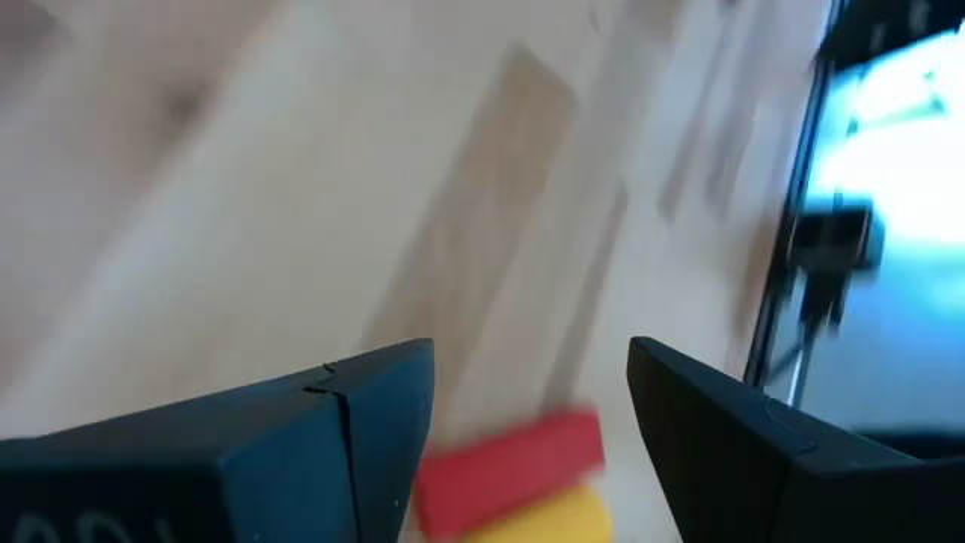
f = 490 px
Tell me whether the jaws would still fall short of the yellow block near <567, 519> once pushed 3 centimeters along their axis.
Yes
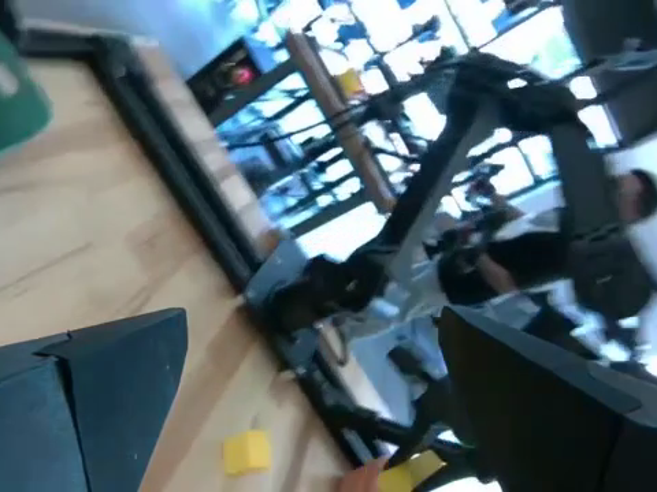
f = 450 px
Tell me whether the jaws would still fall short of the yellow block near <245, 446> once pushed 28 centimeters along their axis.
No
